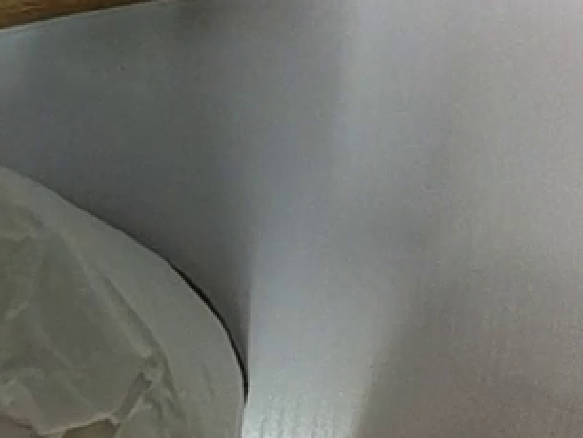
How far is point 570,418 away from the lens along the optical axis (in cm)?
20.8

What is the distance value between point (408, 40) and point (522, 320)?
0.098m

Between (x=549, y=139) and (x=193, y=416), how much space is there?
152 mm

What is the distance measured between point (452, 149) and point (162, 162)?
9.3 cm

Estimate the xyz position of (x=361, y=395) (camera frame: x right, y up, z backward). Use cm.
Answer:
(2.3, -5.6, -20.5)

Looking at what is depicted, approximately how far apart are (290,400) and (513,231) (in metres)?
0.090

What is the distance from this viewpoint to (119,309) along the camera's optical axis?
10.9 cm

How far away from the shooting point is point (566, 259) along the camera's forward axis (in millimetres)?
208

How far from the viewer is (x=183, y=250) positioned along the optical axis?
202mm

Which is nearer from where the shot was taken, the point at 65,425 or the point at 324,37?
the point at 65,425

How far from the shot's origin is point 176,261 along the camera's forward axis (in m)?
0.202

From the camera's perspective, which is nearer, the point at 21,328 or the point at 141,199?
the point at 21,328

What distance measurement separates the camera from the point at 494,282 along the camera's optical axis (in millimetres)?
207

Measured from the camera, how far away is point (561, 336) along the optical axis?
0.682 feet

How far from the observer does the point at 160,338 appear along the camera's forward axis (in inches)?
4.62

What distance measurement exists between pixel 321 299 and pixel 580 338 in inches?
3.59

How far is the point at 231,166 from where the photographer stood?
20.3 centimetres

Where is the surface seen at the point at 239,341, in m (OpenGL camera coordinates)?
(-0.016, -0.038, -0.203)

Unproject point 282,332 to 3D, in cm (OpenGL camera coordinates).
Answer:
(-0.2, -3.5, -20.4)

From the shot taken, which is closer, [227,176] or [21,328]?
[21,328]

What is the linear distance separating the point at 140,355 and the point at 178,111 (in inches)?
4.45
